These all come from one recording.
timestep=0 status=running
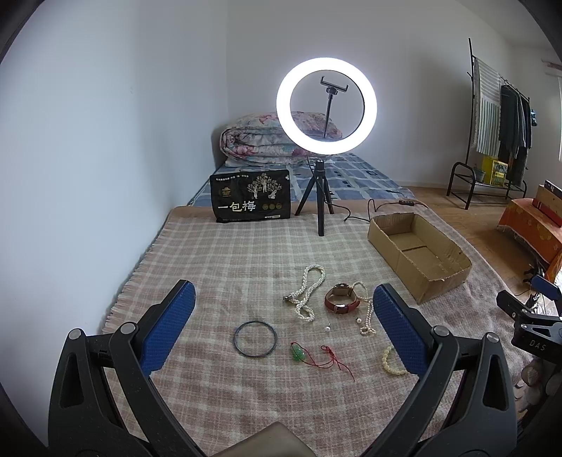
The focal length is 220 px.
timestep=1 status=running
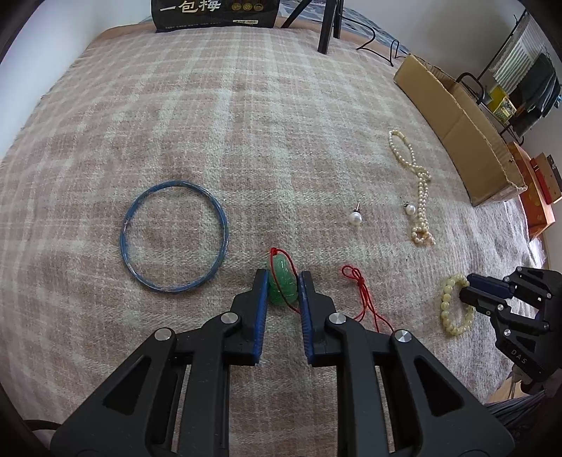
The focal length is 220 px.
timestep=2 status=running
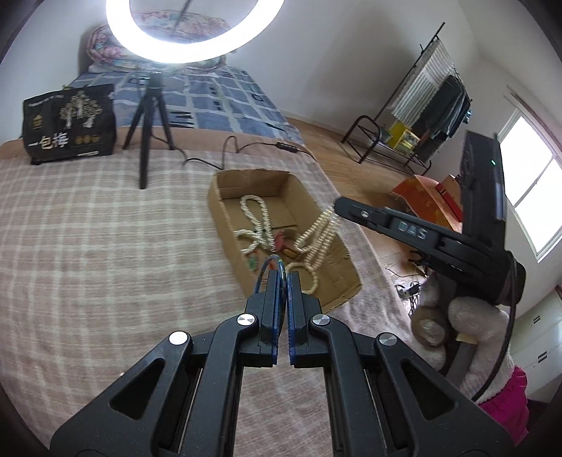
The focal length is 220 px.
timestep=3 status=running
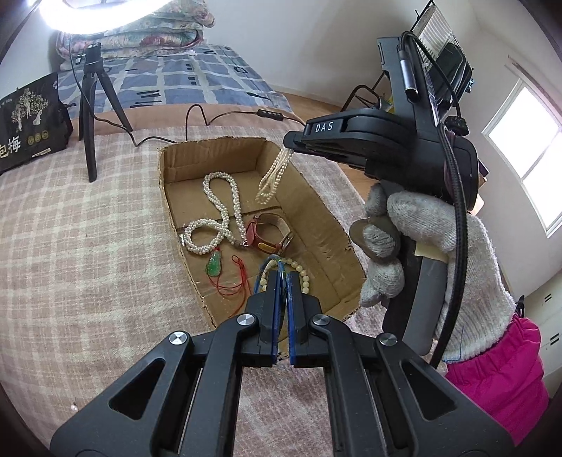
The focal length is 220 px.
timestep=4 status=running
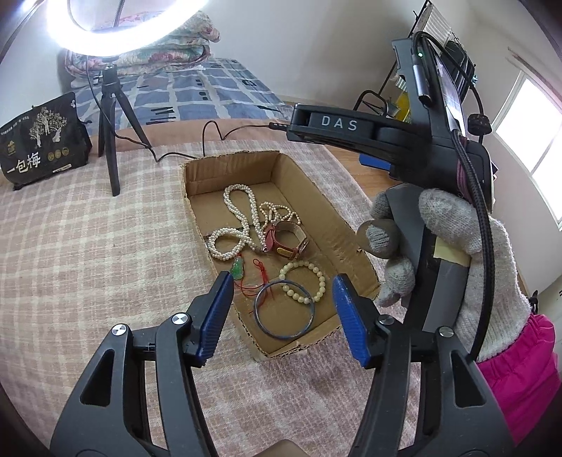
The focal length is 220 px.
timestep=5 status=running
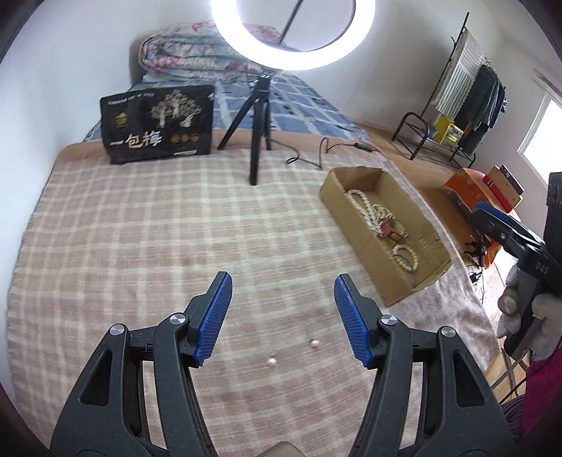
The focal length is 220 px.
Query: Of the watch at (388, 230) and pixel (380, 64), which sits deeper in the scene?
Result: That's pixel (380, 64).
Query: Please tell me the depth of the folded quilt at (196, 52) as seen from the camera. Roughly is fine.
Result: I'd estimate 28 inches.
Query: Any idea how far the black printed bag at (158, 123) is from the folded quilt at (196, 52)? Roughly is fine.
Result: Around 28 inches.
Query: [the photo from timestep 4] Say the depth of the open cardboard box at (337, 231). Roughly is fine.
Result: I'd say 11 inches.
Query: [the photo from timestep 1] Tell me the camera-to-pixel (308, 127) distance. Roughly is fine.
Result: Looks like 7 inches.
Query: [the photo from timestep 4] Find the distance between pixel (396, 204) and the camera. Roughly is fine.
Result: That's 5 inches.
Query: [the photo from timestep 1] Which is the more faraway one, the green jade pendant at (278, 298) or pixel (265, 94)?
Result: pixel (265, 94)
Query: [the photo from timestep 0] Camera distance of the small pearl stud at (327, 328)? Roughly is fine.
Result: About 13 inches.
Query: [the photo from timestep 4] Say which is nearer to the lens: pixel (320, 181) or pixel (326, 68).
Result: Closer: pixel (320, 181)
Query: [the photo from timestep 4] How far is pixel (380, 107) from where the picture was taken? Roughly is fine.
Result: 66 inches, roughly.
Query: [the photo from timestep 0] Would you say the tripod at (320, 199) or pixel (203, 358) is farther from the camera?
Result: The tripod at (320, 199) is further.
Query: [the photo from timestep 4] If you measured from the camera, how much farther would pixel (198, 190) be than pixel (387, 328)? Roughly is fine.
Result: Looks like 9 inches.
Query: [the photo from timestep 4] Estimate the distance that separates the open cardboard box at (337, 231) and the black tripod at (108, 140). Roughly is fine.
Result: Roughly 15 inches in a straight line.
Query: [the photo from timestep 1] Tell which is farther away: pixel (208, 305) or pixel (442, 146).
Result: Pixel (442, 146) lies farther out.
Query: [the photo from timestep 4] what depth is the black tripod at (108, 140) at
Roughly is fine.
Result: Approximately 9 inches.
